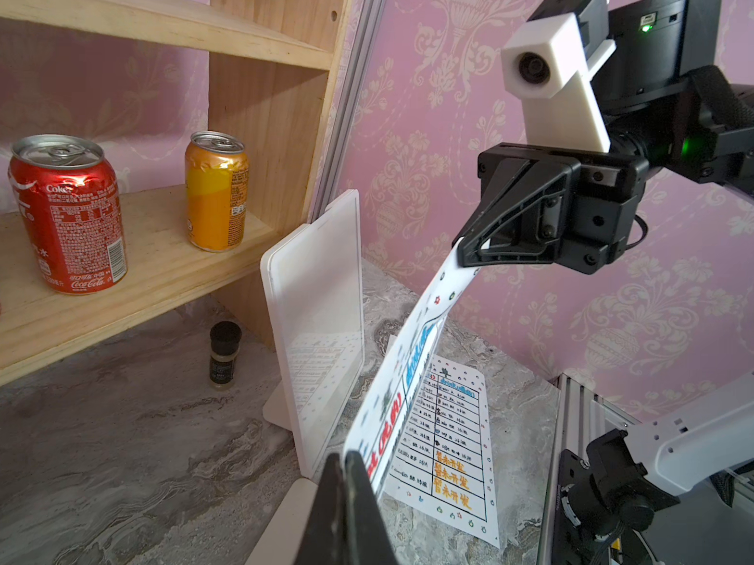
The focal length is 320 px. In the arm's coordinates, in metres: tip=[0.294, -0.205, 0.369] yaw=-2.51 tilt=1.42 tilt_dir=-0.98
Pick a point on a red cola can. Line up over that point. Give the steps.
Red cola can: at (61, 173)
Going straight down, the gripper lands: below the picture
Gap right in the picture ~ -0.201 m
Gap up in the picture ~ 0.181 m
Picture right, in the arm's axes = (cos(yaw), sin(yaw)) = (cos(-2.51), sin(-2.51)) = (-0.807, -0.590)
Picture up, in the arm's axes = (-sin(yaw), cos(yaw)) = (0.590, -0.807)
Move = gap right * picture right + gap up * picture up = -0.201 * (-0.807, -0.590) + 0.181 * (0.590, -0.807) = (0.269, -0.027) m
Target = tip + move = (0.294, -0.205) + (0.269, -0.027) = (0.563, -0.232) m
Length of the move = sqrt(0.269**2 + (-0.027)**2) = 0.270 m
Lined up already (within 0.02 m)? 0.270 >= 0.02, so no
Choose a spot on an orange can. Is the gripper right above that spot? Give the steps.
Orange can: at (215, 154)
Going straight down, the gripper lands: below the picture
Gap right in the picture ~ -0.127 m
Gap up in the picture ~ 0.282 m
Picture right, in the arm's axes = (cos(yaw), sin(yaw)) = (cos(-2.51), sin(-2.51)) = (-0.807, -0.590)
Picture up, in the arm's axes = (-sin(yaw), cos(yaw)) = (0.590, -0.807)
Move = gap right * picture right + gap up * picture up = -0.127 * (-0.807, -0.590) + 0.282 * (0.590, -0.807) = (0.269, -0.153) m
Target = tip + move = (0.294, -0.205) + (0.269, -0.153) = (0.563, -0.358) m
Length of the move = sqrt(0.269**2 + (-0.153)**2) = 0.309 m
Lined up (within 0.02 m)? 0.309 >= 0.02, so no
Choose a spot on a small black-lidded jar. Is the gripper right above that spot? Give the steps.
Small black-lidded jar: at (224, 333)
Going straight down, the gripper lands: below the picture
Gap right in the picture ~ -0.105 m
Gap up in the picture ~ 0.277 m
Picture right, in the arm's axes = (cos(yaw), sin(yaw)) = (cos(-2.51), sin(-2.51)) = (-0.807, -0.590)
Picture up, in the arm's axes = (-sin(yaw), cos(yaw)) = (0.590, -0.807)
Move = gap right * picture right + gap up * picture up = -0.105 * (-0.807, -0.590) + 0.277 * (0.590, -0.807) = (0.248, -0.162) m
Target = tip + move = (0.294, -0.205) + (0.248, -0.162) = (0.542, -0.367) m
Length of the move = sqrt(0.248**2 + (-0.162)**2) = 0.296 m
Lined up (within 0.02 m)? 0.296 >= 0.02, so no
